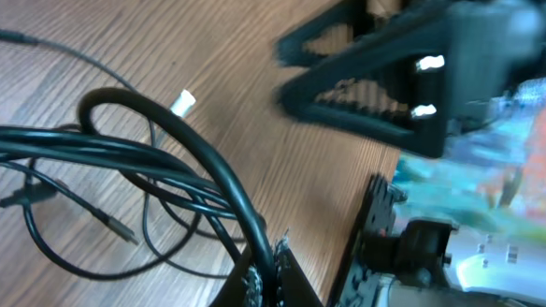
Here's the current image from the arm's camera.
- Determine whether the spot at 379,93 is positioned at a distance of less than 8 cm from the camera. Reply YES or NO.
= NO
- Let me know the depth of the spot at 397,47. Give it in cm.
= 13
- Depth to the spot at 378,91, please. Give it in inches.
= 6
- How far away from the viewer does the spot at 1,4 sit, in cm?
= 31
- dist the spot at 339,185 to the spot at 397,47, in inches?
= 17
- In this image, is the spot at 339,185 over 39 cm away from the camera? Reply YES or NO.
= YES
